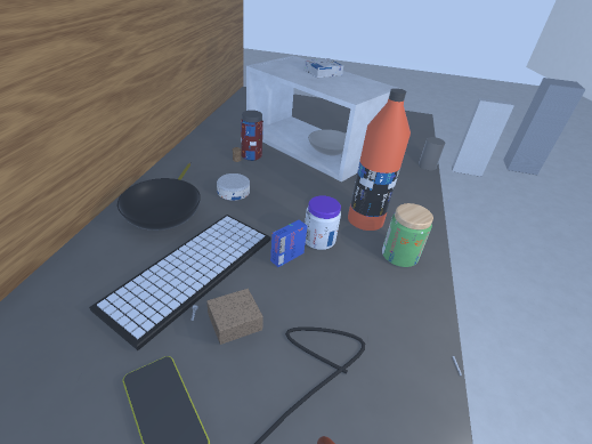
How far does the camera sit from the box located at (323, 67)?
It's 1072mm away.
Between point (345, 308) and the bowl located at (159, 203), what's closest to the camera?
Point (345, 308), I think.
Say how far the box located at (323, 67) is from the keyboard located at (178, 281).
About 729mm, straight-line.
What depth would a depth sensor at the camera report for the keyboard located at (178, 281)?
Close to 691mm.
